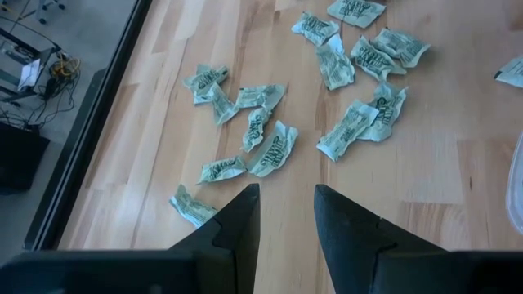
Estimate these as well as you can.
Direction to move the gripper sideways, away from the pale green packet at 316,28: left.
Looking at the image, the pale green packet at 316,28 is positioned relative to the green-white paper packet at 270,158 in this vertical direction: up.
